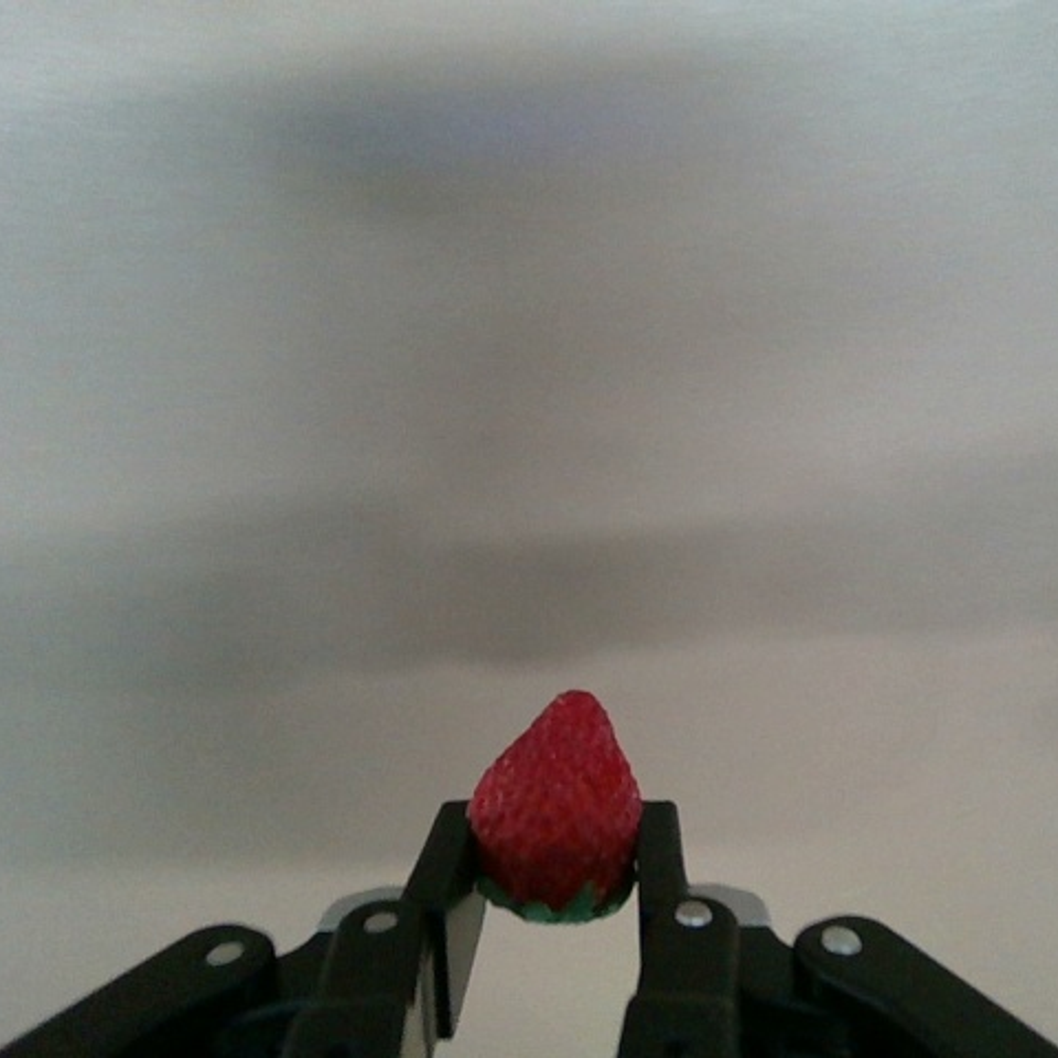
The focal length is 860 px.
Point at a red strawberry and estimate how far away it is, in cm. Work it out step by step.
Position in the image: (554, 810)
Opposite edges: (535, 721), (579, 917)
Apparent size = sqrt((579 - 535)^2 + (917 - 721)^2) = 201 px
Real size ≈ 3.2 cm
Depth = focal length * real size / apparent size = 860 * 3.2 / 201 = 13.7 cm
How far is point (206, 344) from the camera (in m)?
0.202
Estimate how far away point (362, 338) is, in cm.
19.8
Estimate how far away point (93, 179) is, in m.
0.185
